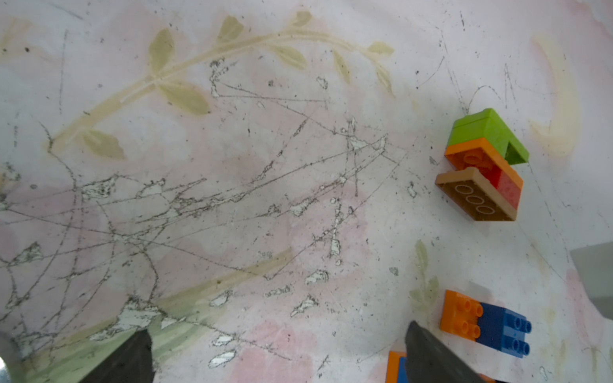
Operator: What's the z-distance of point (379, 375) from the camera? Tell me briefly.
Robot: 19.7 centimeters or so.
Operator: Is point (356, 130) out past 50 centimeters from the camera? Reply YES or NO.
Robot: NO.
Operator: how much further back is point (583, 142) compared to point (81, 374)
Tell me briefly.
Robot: Approximately 29.3 centimeters.
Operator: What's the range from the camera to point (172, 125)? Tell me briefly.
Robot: 14.2 centimeters or so.
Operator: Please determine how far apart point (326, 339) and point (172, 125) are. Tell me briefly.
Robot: About 15.9 centimeters.
